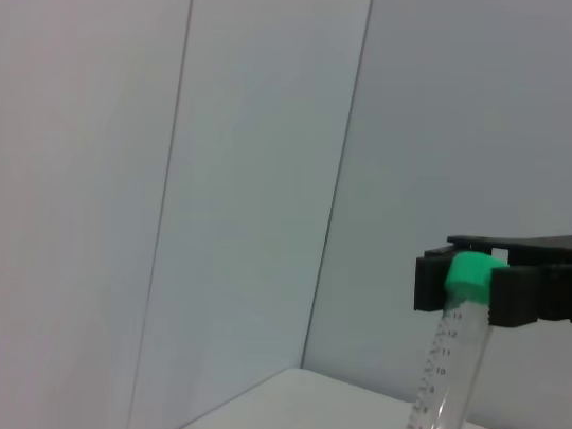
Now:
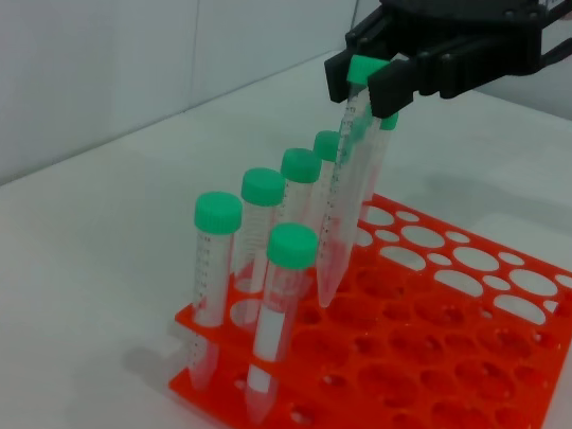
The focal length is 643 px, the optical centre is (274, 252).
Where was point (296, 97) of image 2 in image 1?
out of view
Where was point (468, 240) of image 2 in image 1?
out of view
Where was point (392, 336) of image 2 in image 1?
out of view
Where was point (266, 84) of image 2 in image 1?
[216, 417]
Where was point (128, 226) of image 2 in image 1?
out of view
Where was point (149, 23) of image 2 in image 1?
[78, 376]
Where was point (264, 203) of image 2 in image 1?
out of view
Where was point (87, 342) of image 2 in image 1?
out of view
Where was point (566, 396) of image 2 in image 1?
out of view
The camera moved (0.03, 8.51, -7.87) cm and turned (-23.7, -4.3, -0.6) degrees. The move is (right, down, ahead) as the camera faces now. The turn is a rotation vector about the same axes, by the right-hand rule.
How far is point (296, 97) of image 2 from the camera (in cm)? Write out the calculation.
Match in image 1: out of view, so can't triangulate
Depth by eye ~ 74.1 cm
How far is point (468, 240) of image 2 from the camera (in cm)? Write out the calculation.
Match in image 1: out of view, so can't triangulate
Depth by eye ~ 42.6 cm
